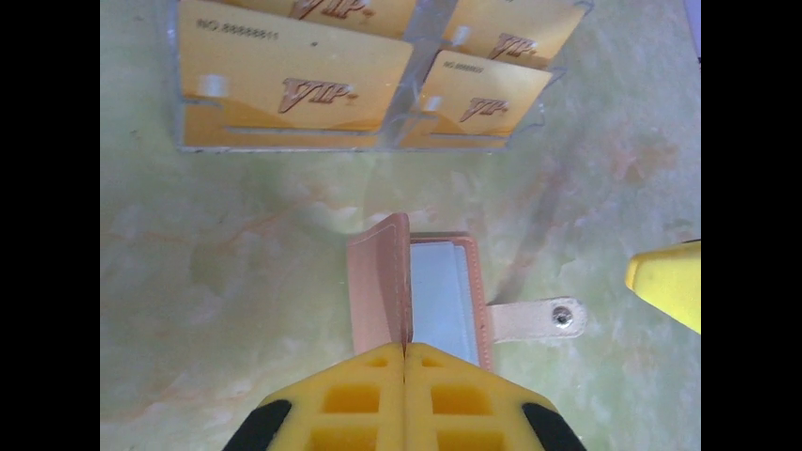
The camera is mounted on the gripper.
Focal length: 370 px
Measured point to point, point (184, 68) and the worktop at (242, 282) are 8.0 cm apart.
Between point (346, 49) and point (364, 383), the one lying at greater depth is point (346, 49).
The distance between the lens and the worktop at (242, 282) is 14.7 cm.
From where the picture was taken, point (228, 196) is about 15.0 cm away.
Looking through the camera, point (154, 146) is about 13.9 cm away.
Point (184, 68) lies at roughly 12.0 cm from the camera.
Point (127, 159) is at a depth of 13.3 cm.
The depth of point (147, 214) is 13.4 cm.
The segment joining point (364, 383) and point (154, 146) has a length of 12.6 cm.
